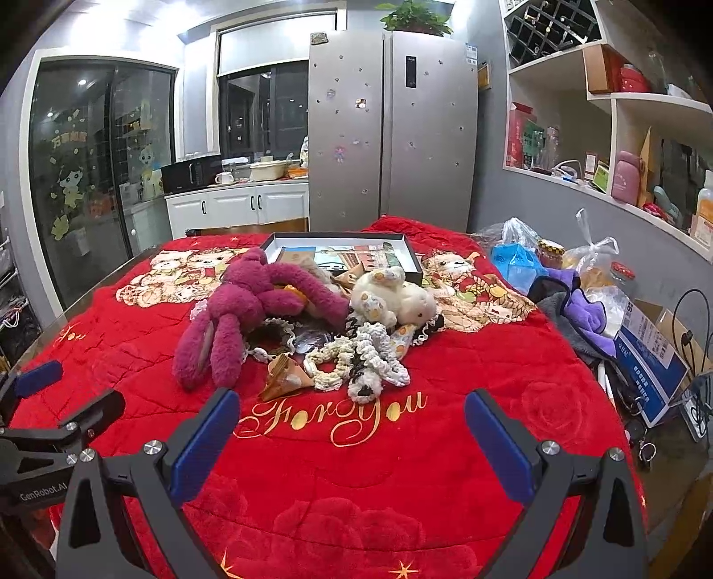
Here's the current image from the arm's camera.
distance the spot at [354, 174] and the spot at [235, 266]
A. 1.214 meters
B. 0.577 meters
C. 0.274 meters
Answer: A
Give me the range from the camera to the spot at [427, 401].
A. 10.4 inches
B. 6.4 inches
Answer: A
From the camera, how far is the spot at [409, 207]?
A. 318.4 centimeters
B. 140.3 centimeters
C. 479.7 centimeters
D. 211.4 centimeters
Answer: B
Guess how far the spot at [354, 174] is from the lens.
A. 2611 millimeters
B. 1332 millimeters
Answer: B
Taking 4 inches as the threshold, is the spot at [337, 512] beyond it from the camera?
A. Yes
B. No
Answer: A
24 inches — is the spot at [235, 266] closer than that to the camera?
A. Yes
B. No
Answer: A
